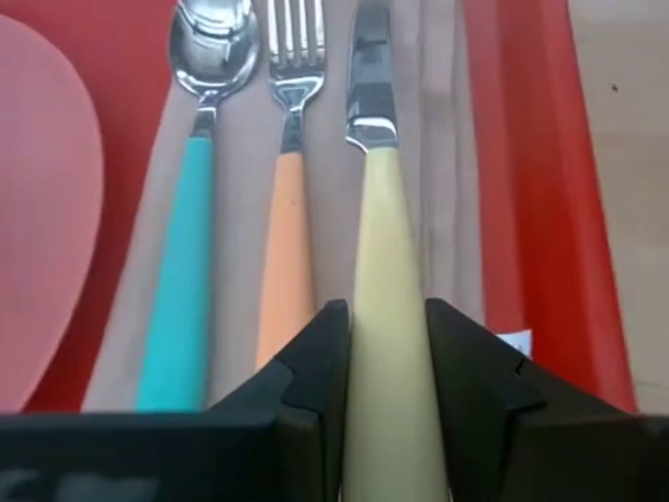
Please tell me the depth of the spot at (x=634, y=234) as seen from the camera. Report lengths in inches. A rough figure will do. 6 inches.
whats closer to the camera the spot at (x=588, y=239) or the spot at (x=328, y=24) The spot at (x=588, y=239).
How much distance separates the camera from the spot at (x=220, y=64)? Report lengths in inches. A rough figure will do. 7 inches.
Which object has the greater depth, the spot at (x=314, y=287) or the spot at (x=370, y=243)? The spot at (x=314, y=287).
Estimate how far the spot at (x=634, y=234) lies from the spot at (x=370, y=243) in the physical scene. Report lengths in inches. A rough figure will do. 4 inches.
